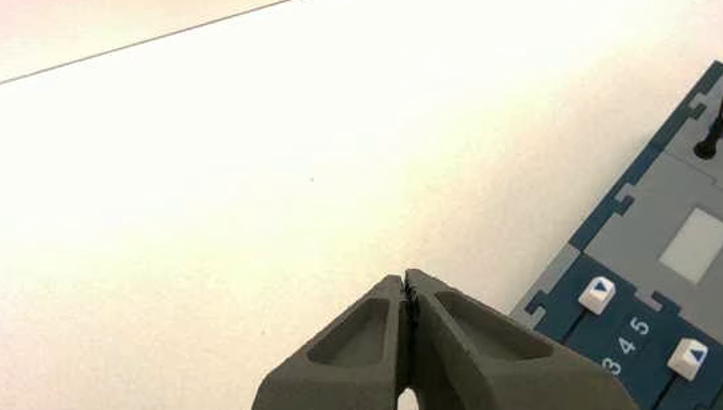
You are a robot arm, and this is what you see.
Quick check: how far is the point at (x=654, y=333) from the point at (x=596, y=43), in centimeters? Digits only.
33.0
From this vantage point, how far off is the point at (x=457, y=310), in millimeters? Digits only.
112
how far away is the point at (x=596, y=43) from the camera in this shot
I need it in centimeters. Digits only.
55.3
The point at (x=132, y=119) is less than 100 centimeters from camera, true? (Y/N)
Y
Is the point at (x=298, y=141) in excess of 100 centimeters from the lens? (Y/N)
N
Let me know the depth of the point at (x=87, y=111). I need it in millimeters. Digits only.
565
